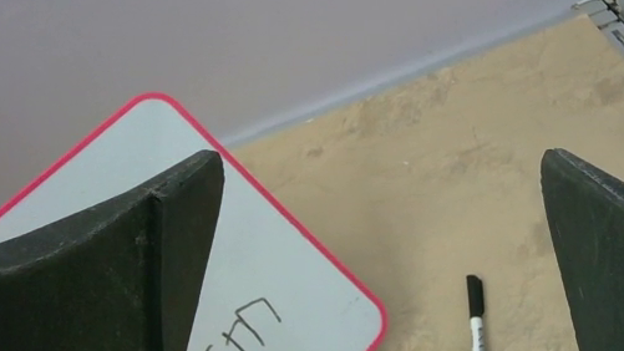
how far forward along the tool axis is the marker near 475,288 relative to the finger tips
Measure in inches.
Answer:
3.9in
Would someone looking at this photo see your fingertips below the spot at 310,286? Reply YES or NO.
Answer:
NO
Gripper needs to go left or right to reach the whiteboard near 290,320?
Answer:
left
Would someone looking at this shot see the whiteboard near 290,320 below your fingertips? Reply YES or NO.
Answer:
YES
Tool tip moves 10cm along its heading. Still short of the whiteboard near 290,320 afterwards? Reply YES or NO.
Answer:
NO
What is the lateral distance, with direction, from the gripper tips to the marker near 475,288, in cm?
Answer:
8.3cm right
